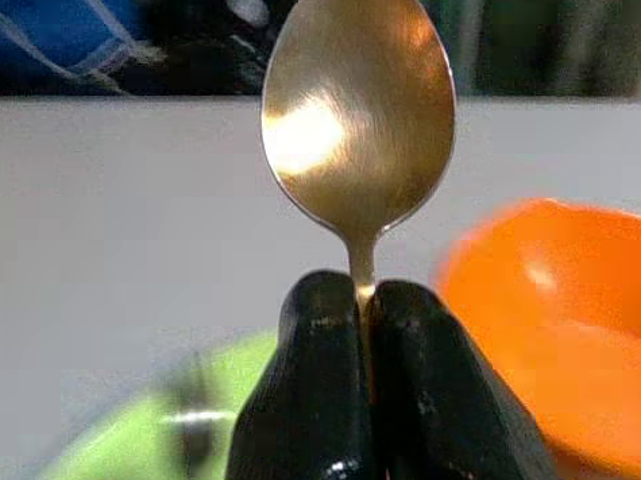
how far apart the orange bowl seen at (603, 356) and the gold spoon seen at (358, 100)
In m, please. Just the number.
0.224
How far back from the lens is the orange bowl seen at (603, 356) (m)? Just the number.
0.275
Estimate the distance that separates the spot at (348, 127) and the spot at (321, 142). In m, please. Just the number.
0.007
In this photo, does the gold spoon seen at (358, 100) lie less than 0.06 meters from the point the shot was taken from?
no
Range to the spot at (321, 142) (m)? Just the number.
0.119
